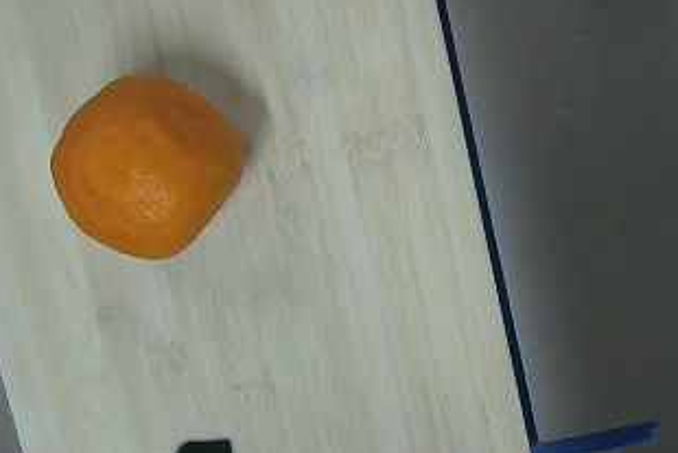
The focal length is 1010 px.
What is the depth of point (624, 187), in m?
0.49
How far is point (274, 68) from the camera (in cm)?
47.2
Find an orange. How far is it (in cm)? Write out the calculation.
Location: (147, 156)
Endpoints: (87, 234), (198, 96)
Span in the image = √((198 − 87)² + (234 − 96)²) = 177 px
Real span ≈ 7.3 cm
Depth = focal length × real span ÷ span in the image = 1010 × 7.3 ÷ 177 = 41.7 cm
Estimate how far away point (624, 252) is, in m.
0.49
